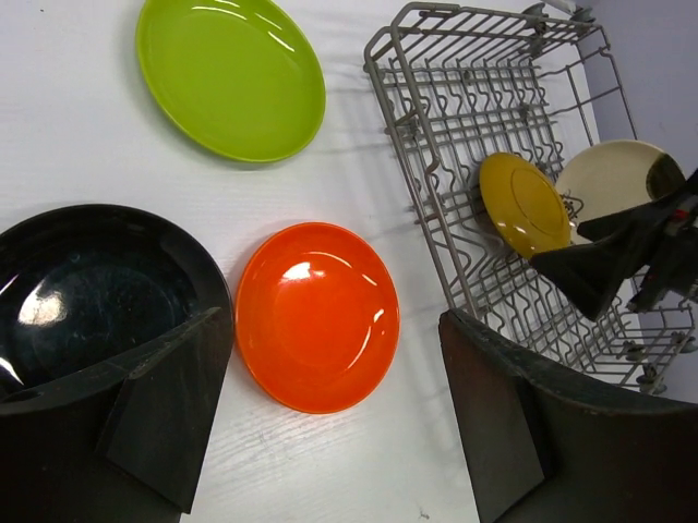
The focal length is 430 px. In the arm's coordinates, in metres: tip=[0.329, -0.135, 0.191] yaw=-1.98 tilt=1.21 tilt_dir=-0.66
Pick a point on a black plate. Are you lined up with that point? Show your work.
Black plate: at (100, 278)
Spot straight below the gripper: (198, 343)
Gap right in the image ≈ -0.065 m
Gap up in the image ≈ 0.036 m
Image right, in the arm's axes = (cos(yaw), sin(yaw)) = (cos(-1.98), sin(-1.98)) = (-0.398, -0.917)
Image up, in the arm's axes = (-sin(yaw), cos(yaw)) = (0.917, -0.398)
Move = gap right · image right + gap up · image up = -0.065 · (-0.398, -0.917) + 0.036 · (0.917, -0.398) = (0.059, 0.045) m
Goal = tip + move = (0.329, -0.135) + (0.059, 0.045) = (0.388, -0.090) m
Distance to move = √(0.059² + 0.045²) = 0.074 m
Lined up (within 0.02 m)? 0.074 ≥ 0.02, so no
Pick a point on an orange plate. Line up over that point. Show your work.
Orange plate: at (316, 304)
Spot straight below the gripper: (198, 343)
Gap right in the image ≈ 0.091 m
Gap up in the image ≈ 0.034 m
Image right, in the arm's axes = (cos(yaw), sin(yaw)) = (cos(-1.98), sin(-1.98)) = (-0.398, -0.917)
Image up, in the arm's axes = (-sin(yaw), cos(yaw)) = (0.917, -0.398)
Move = gap right · image right + gap up · image up = 0.091 · (-0.398, -0.917) + 0.034 · (0.917, -0.398) = (-0.005, -0.097) m
Goal = tip + move = (0.329, -0.135) + (-0.005, -0.097) = (0.324, -0.232) m
Distance to move = √((-0.005)² + (-0.097)²) = 0.097 m
Lined up already (within 0.02 m)? 0.097 ≥ 0.02, so no
